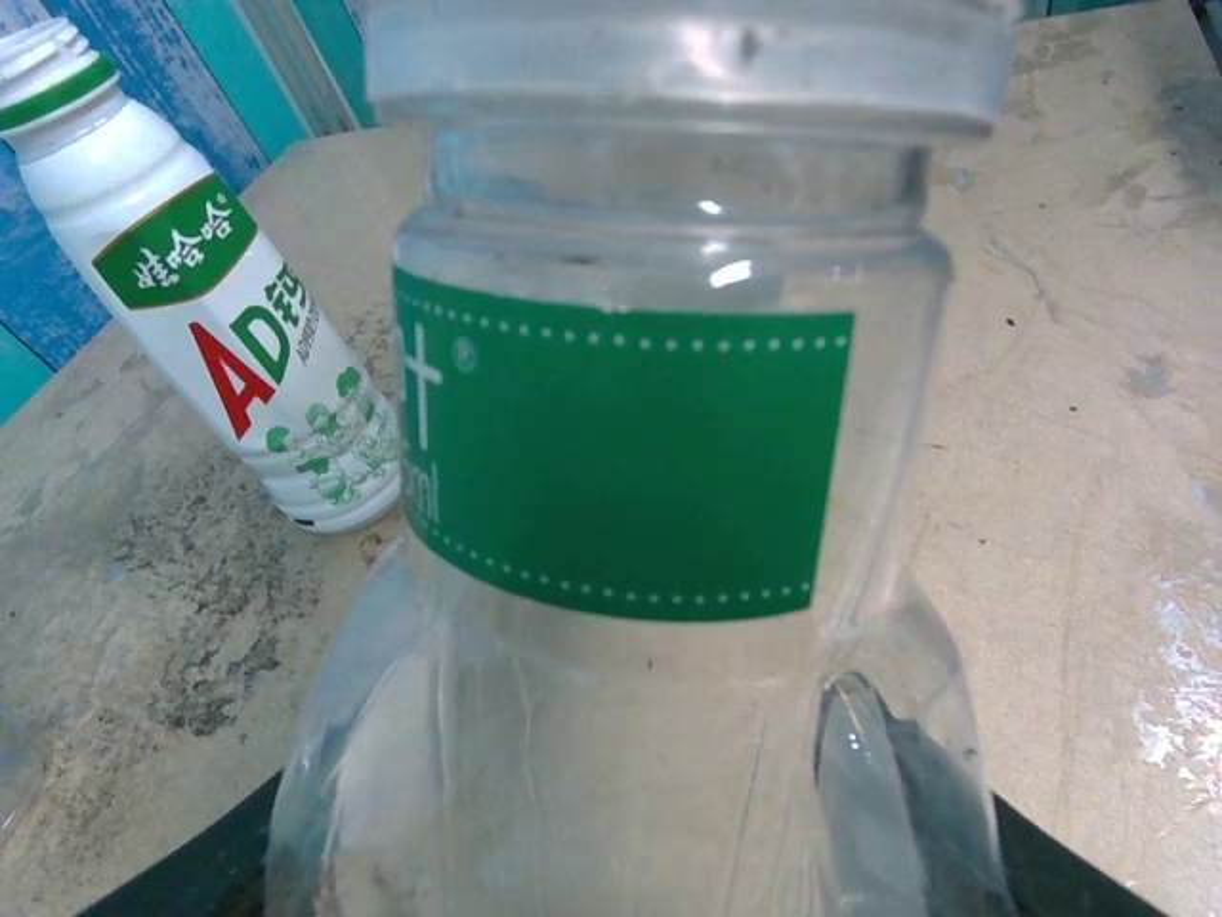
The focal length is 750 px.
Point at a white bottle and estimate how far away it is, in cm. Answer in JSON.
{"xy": [167, 247], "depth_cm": 23.2}
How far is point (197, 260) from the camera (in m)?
0.239
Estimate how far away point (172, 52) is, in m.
0.612
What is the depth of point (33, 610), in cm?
35.7
